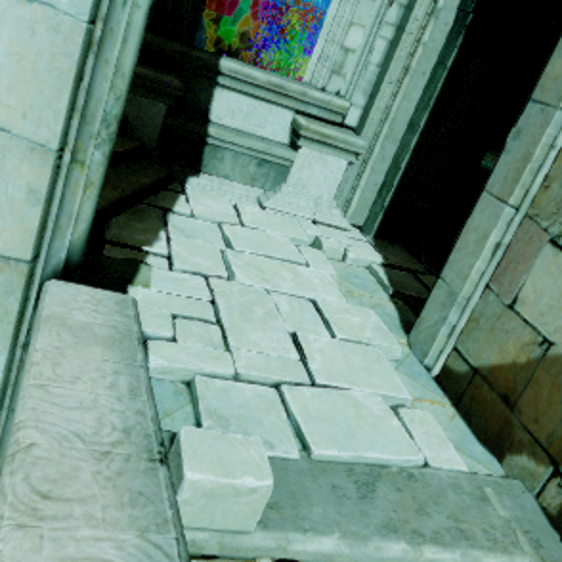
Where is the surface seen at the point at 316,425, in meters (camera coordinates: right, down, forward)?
(0.23, 0.96, 4.23)

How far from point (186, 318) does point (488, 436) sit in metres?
2.61

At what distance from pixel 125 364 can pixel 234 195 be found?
6.35 meters

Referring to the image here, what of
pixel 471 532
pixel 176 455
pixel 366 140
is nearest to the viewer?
pixel 176 455

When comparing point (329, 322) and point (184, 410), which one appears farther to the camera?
point (329, 322)

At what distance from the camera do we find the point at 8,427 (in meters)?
2.69

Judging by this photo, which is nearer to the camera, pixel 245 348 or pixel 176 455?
pixel 176 455

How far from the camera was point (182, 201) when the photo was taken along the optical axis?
727cm

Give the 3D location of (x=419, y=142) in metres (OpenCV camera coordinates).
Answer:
(1.83, -1.86, 8.11)

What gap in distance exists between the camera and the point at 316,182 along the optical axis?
8378mm

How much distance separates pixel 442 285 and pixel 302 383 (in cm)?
198

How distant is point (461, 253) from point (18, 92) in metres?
4.57

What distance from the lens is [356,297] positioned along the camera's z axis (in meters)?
6.79

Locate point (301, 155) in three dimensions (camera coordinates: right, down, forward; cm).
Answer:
(26, -170, 813)

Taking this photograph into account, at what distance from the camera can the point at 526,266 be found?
5.05 m

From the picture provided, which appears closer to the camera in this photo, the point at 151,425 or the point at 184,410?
the point at 151,425

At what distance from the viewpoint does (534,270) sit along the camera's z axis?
497 cm

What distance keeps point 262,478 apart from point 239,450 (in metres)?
0.21

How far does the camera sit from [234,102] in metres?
7.97

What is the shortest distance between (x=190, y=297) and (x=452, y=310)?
7.82ft

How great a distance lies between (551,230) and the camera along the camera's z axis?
4.88m

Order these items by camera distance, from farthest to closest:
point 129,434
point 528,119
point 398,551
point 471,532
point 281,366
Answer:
point 528,119 → point 281,366 → point 471,532 → point 398,551 → point 129,434

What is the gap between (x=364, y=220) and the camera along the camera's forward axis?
8875 millimetres
